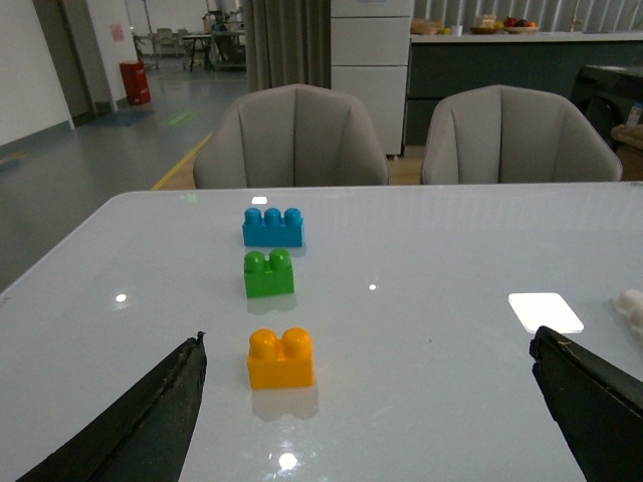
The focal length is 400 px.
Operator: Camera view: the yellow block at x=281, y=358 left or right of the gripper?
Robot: left
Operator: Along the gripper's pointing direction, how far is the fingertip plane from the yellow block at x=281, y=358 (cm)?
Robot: 20.0 cm
